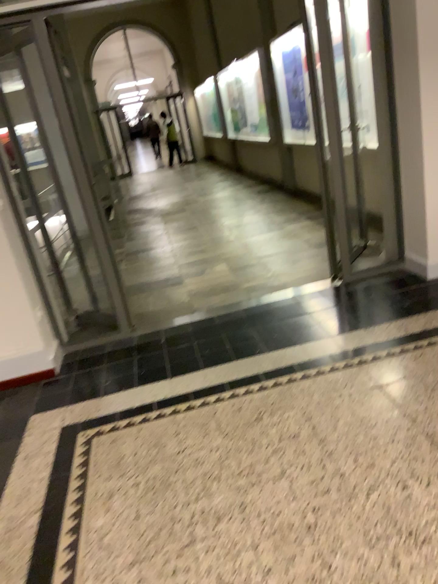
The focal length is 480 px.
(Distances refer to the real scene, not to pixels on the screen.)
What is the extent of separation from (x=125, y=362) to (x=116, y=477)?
109 centimetres

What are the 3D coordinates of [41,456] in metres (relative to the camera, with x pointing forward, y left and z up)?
(2.36, 0.86, -0.83)

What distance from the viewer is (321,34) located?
3.32 meters

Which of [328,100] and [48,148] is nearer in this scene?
[48,148]

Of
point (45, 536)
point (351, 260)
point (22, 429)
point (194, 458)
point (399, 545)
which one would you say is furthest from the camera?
point (351, 260)

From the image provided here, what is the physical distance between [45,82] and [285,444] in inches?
100

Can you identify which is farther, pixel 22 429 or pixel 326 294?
pixel 326 294

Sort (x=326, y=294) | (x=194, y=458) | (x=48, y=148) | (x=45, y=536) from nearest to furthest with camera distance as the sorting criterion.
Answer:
1. (x=45, y=536)
2. (x=194, y=458)
3. (x=48, y=148)
4. (x=326, y=294)

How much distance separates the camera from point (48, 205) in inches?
138

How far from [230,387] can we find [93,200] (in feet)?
5.22

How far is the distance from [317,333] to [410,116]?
1.57 meters

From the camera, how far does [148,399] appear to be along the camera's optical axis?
8.74ft

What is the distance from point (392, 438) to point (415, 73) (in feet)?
7.50

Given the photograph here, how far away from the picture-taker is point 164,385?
2768 millimetres

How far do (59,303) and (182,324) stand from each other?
0.89m

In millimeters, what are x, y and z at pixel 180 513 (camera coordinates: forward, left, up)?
(1852, 144, -869)

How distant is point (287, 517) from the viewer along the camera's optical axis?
68.4 inches

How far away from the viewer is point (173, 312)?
12.9 feet

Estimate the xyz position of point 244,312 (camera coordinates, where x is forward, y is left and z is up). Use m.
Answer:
(3.51, -0.19, -0.19)

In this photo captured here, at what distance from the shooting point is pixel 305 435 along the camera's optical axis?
2141 millimetres

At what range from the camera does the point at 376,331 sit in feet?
9.17

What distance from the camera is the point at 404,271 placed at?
368cm

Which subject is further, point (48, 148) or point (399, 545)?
point (48, 148)
